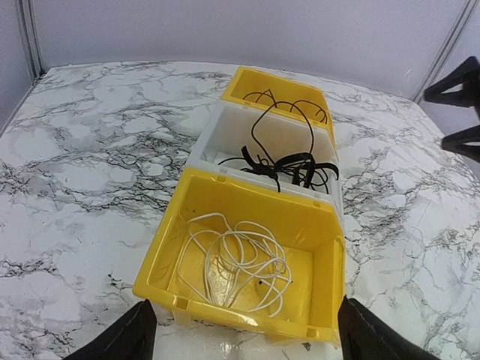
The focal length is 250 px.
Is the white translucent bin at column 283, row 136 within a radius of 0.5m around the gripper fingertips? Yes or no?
yes
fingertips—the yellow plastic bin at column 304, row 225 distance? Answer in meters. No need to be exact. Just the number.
0.16
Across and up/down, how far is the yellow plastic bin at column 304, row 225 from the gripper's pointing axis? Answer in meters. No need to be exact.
0.06 to the right, 0.05 down
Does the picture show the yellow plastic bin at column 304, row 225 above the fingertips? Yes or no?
yes
